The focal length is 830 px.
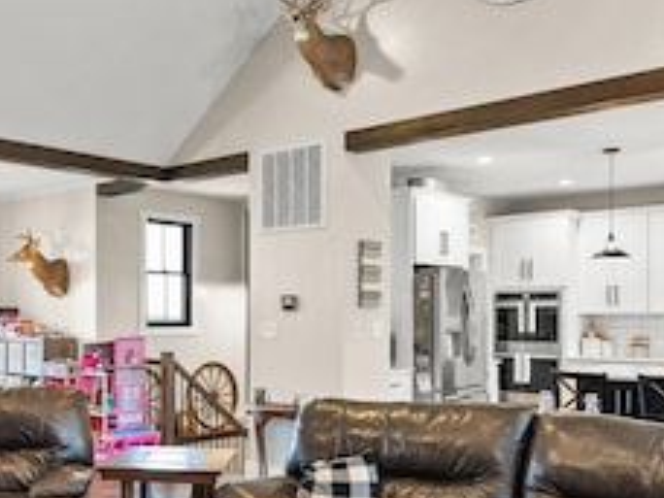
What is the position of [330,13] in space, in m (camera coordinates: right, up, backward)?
(-0.06, 1.59, -5.87)

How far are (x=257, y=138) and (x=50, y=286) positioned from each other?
3.11 metres

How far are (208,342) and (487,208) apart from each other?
3.48 meters

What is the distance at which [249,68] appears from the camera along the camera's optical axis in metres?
6.36

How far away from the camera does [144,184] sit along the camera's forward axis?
7350mm

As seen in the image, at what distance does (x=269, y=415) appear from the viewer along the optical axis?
5.89 metres

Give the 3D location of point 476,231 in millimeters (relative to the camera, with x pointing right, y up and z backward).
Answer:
(1508, 154, -9598)

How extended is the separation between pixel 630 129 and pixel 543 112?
126cm

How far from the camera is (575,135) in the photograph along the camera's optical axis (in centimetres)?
613

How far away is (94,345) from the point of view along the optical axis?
7714 millimetres

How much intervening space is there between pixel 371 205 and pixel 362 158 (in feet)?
1.07

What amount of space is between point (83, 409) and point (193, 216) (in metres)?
4.98

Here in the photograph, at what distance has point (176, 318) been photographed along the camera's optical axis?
8920 millimetres

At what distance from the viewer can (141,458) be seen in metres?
3.99

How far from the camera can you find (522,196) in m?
9.64

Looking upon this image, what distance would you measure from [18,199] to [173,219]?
5.64 ft

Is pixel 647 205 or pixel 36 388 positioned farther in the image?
pixel 647 205

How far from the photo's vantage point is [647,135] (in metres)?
6.24

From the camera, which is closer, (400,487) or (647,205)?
(400,487)

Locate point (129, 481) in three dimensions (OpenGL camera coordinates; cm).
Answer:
(-98, -112, -381)
